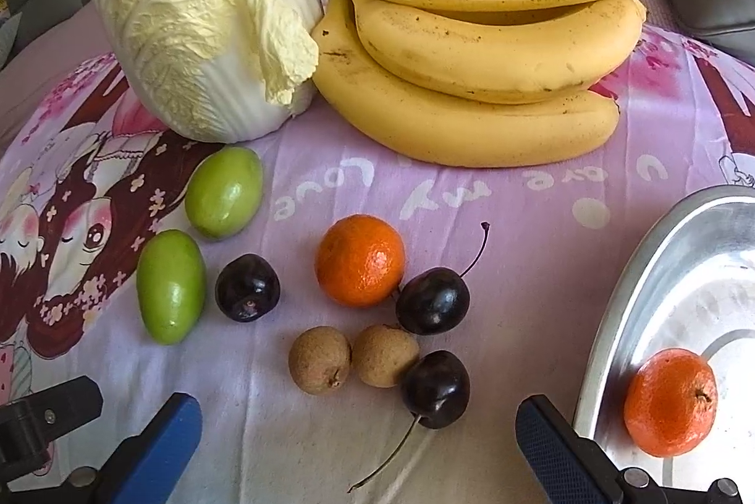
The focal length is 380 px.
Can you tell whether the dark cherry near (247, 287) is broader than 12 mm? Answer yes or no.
Yes
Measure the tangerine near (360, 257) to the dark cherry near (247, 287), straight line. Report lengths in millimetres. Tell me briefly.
It's about 49 mm.
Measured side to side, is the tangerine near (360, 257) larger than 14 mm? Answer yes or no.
Yes
